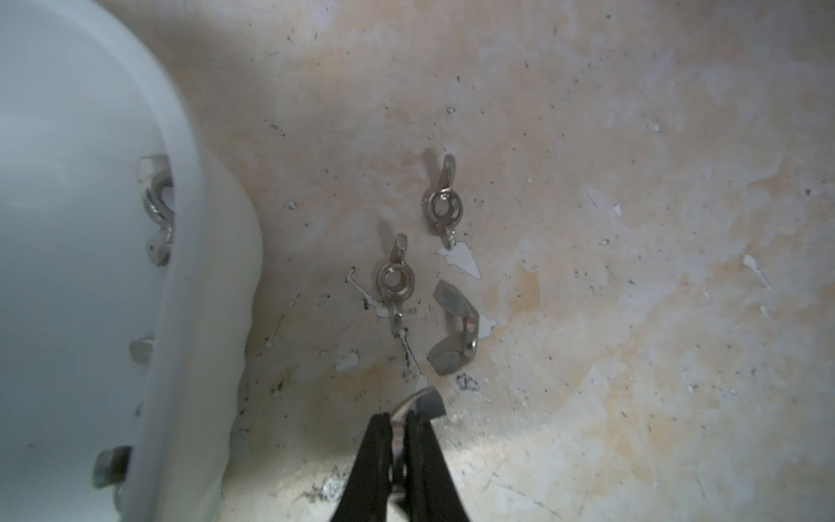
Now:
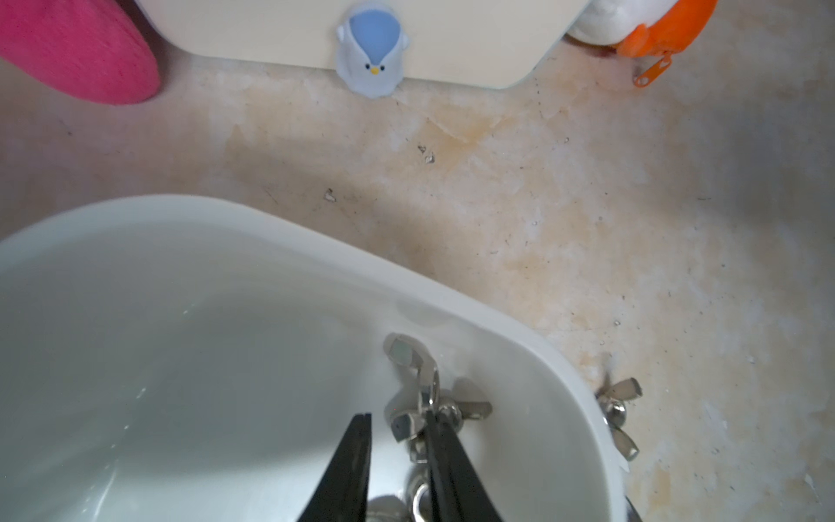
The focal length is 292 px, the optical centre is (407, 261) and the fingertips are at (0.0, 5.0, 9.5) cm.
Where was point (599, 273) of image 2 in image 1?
[420, 55]
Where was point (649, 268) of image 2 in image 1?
[494, 37]
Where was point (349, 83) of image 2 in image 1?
out of view
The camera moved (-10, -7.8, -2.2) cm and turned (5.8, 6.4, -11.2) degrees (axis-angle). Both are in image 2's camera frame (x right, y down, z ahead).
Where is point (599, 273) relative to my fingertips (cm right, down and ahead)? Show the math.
Match in image 1: (420, 55)
Lens distortion: small
With the camera's turn undone = (420, 55) rotated by (-5.8, -6.4, 11.2) degrees = (422, 100)
Parallax in x = 422 - 599 = -177 px
Pixels from centre = 422 - 407 = 15 px
Depth = (focal length * move right - pixels from centre * move ahead) / parallax = (292 * (-10) - 15 * (-2.2)) / (-177) = (-2920 - (-33)) / (-177) = -2887 / (-177) = 16.3 cm
Right of the camera = (x - centre x) * depth / focal length = (599 - 407) * 16.3 / 292 = 10.7 cm
Down from the camera = (y - centre y) * depth / focal length = (273 - 261) * 16.3 / 292 = 0.7 cm
From the fingertips = (right, down, depth) - fingertips = (10.7, 0.7, 16.3) - (0.0, 5.0, 9.5) = (10.7, -4.3, 6.8) cm
Between the fingers? no
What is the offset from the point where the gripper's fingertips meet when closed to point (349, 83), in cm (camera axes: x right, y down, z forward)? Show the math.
Match in image 1: out of view, so can't triangulate
Estimated depth: about 12.5 cm
Right of the camera: about -2.5 cm
Down from the camera: about -7.2 cm
From the fingertips = (right, down, depth) - fingertips = (-2.5, -7.2, 12.5) - (0.0, 5.0, 9.5) = (-2.5, -12.2, 3.0) cm
Between the fingers? no
